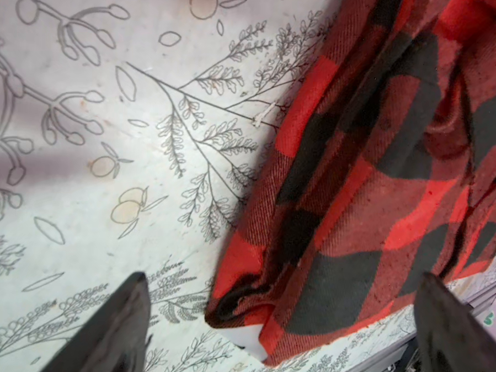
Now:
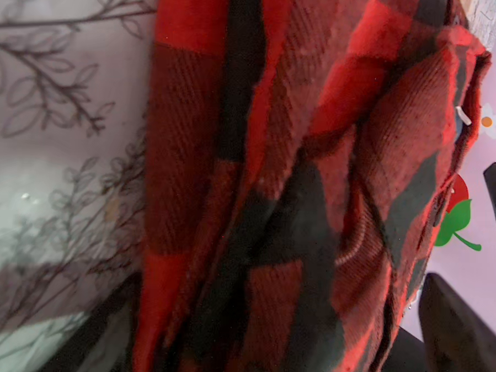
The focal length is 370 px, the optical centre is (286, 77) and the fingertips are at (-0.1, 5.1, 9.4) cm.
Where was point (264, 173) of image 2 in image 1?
[409, 20]
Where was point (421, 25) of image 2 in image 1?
out of view
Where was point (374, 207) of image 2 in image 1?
[467, 98]
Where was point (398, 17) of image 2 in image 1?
out of view
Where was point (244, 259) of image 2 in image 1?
[387, 68]
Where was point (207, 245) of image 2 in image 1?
[364, 59]
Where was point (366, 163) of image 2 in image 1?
[467, 63]
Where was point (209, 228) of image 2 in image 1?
[366, 51]
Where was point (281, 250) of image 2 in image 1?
[409, 71]
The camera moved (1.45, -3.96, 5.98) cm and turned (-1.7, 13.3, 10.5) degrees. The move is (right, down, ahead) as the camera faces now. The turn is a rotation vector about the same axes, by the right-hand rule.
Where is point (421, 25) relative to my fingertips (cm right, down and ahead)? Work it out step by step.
Match in image 1: out of view, so can't triangulate
Depth by eye ≈ 11.7 cm
Right of the camera = (x − centre x) × depth / focal length = (421 − 286) × 11.7 / 370 = 4.3 cm
Down from the camera = (y − centre y) × depth / focal length = (25 − 77) × 11.7 / 370 = -1.6 cm
From the fingertips = (right, down, depth) − fingertips = (4.3, -1.6, 11.7) − (-0.1, 5.1, 9.4) = (4.4, -6.7, 2.3) cm
Between the fingers? no
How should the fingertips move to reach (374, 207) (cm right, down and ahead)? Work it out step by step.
Match in image 1: (467, 98)
Lens distortion: small
With the camera's turn undone = (467, 98) rotated by (1.7, -13.3, -10.5) degrees = (370, 63)
Parallax in y = 63 − 207 = -144 px
Pixels from centre = 63 − 77 = -14 px
Depth = (focal length × move down − pixels from centre × move ahead) / parallax = (370 × (-3.96) − (-14) × 5.98) / (-144) = (-1465.2 − (-83.72)) / (-144) = -1381.48 / (-144) = 9.6 cm
Right of the camera ≈ 2.3 cm
Down from the camera ≈ 3.2 cm
From the fingertips = (right, down, depth) − fingertips = (2.3, 3.2, 9.6) − (-0.1, 5.1, 9.4) = (2.4, -1.9, 0.2) cm
Between the fingers? maybe
